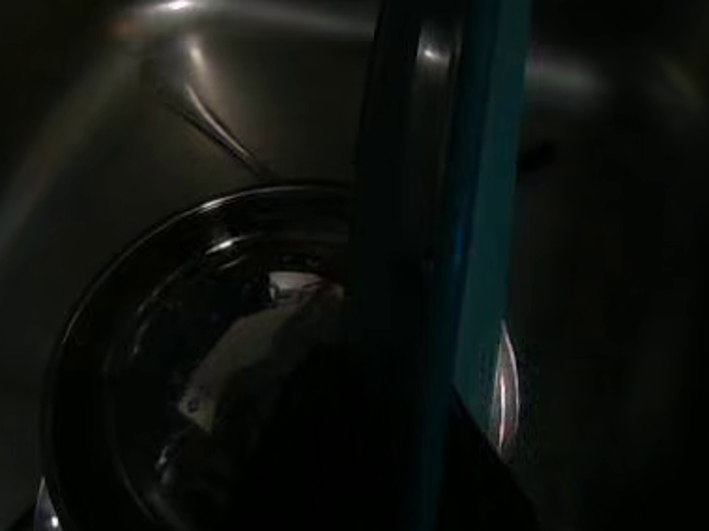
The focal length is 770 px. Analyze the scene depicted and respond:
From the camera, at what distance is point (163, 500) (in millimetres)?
266

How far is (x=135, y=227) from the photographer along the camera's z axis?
0.349m

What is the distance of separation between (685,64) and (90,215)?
288 millimetres

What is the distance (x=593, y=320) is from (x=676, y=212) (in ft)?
0.229

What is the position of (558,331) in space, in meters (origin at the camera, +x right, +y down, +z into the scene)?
(0.084, 0.027, 0.321)

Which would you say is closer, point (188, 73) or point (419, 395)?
point (419, 395)

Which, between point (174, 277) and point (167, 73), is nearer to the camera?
point (174, 277)

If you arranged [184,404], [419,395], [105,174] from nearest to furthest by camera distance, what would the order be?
[419,395], [184,404], [105,174]

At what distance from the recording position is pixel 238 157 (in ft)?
1.200

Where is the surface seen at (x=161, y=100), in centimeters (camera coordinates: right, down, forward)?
(-9.7, -8.4, 37.8)

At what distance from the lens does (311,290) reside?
0.303m

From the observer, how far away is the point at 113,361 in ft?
0.940

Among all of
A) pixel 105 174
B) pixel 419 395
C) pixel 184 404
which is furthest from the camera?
pixel 105 174

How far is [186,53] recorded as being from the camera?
38.8cm

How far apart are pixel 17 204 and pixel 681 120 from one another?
0.314 metres

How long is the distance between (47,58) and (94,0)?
0.132 feet

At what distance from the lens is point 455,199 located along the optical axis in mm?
76

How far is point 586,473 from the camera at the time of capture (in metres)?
0.290

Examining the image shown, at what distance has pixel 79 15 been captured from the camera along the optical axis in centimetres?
37.2

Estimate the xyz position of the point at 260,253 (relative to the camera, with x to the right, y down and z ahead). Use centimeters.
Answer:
(-3.9, -0.5, 31.2)

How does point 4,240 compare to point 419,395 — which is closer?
point 419,395

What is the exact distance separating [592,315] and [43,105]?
0.271m

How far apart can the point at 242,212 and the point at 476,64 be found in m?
0.241
